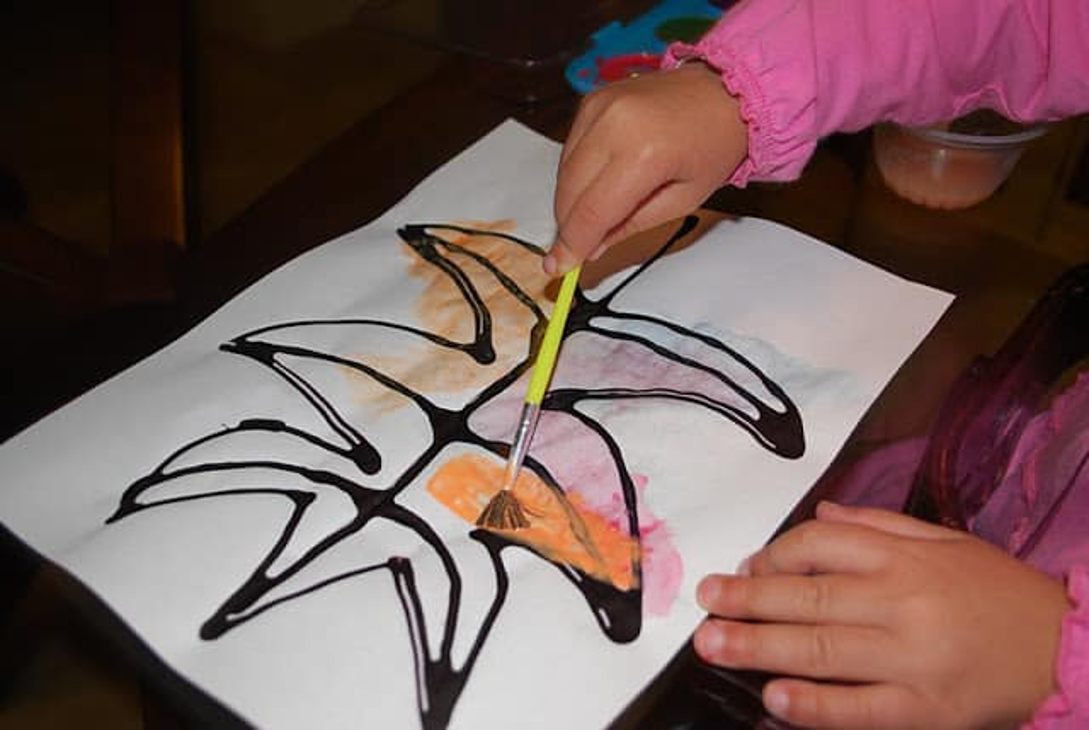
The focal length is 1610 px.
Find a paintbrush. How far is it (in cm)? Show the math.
Pixel: (531, 412)
Edge pixels: (497, 528), (572, 269)
Span in pixels = sqrt((572 - 497)**2 + (528 - 269)**2) = 270 px
Physical span ~ 8.5 cm
Distance from the camera = focal length * physical span / span in pixels = 1610 * 8.5 / 270 = 50.7 cm
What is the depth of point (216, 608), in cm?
46.1
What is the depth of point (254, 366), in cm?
53.1
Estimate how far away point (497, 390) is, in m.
0.531
